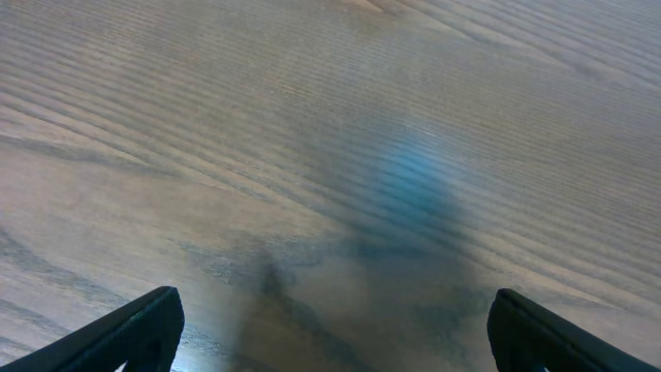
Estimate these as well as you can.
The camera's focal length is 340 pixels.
How far is pixel x=81, y=26 from me, looking through this camera? [centimetres] Just the number.
Answer:
21.7
How far is pixel x=579, y=154 from me, looking through this camera? [centimetres] Just the number.
Answer:
22.7
How far is pixel x=399, y=120 from me, looking through this camera? [centimetres] Just the number.
Answer:
21.9
How far is pixel x=563, y=29 from me, looking through this camera? [centimetres] Just the number.
Answer:
28.2
How far is pixel x=12, y=80 from me, looking through this camera? [centimetres] Just the number.
Answer:
19.5
How far is pixel x=123, y=55 from me, looking through this camera? [centimetres] Just the number.
Answer:
21.2
If I drew a straight line from pixel x=399, y=120 to pixel x=123, y=55, how long would it be? [centimetres] Just the number.
Answer:
18.2
Looking at this photo, what's the depth of pixel x=336, y=227? [centimetres] Just the number.
Answer:
18.3
